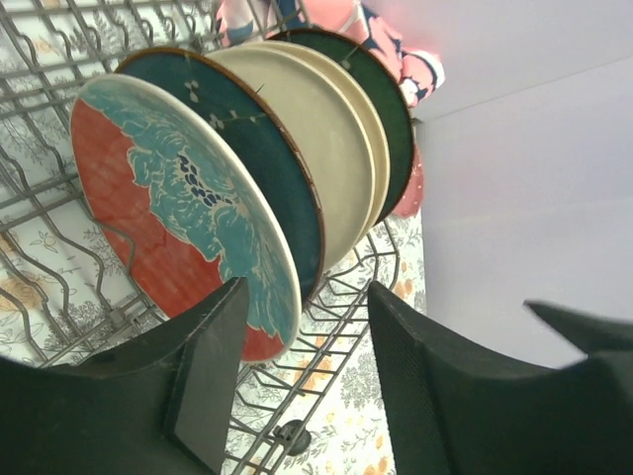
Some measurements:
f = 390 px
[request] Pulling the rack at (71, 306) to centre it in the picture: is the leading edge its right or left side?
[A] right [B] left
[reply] A
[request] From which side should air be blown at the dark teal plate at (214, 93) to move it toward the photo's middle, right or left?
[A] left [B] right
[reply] A
